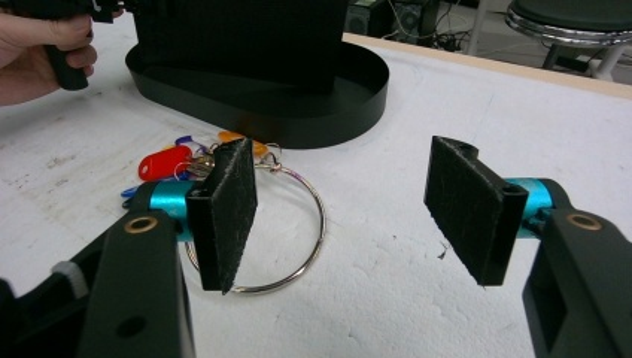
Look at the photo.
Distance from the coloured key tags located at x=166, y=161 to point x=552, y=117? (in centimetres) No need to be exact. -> 32
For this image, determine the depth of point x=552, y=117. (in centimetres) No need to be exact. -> 28
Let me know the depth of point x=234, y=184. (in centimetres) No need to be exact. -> 9
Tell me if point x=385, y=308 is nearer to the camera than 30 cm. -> Yes
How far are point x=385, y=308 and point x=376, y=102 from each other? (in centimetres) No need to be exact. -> 16
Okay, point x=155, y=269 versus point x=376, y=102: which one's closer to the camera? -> point x=155, y=269
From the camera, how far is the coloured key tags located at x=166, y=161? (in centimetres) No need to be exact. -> 24
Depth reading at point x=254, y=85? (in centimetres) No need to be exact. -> 34
